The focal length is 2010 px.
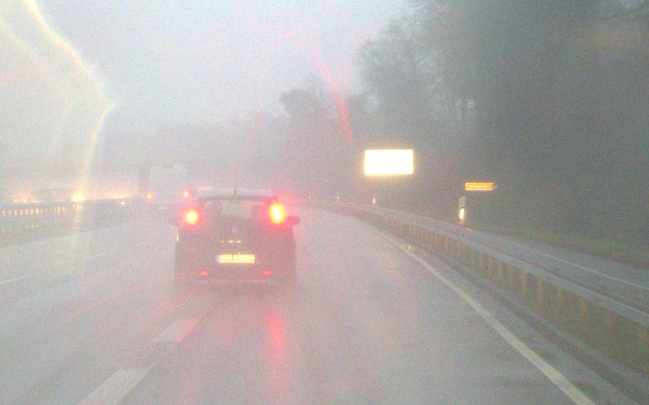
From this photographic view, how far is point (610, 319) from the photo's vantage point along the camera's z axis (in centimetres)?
2117

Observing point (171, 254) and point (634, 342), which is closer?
point (634, 342)

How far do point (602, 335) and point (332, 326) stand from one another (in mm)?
7351

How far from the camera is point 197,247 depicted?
2605cm

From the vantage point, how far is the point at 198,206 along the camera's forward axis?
1028 inches

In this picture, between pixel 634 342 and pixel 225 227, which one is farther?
pixel 225 227

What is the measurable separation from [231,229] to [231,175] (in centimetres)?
70

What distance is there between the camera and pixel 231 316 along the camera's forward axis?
26176mm

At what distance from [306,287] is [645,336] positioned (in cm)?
789

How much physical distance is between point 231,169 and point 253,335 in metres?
2.16

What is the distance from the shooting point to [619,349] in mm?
17770

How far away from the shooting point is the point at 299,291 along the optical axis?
26.1 meters

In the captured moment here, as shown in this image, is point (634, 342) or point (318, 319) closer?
point (634, 342)

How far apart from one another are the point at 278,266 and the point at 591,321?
6221 mm

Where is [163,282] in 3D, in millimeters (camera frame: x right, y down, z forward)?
(-2086, 1032, 26136)

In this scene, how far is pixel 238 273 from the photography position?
26.1 metres

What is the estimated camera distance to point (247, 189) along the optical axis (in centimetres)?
2618

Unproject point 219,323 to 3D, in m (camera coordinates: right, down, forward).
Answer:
(-1.37, 1.57, 26.20)

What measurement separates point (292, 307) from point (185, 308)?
140cm

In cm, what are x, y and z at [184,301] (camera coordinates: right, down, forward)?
(-180, 127, 2591)

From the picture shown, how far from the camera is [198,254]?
85.8 ft
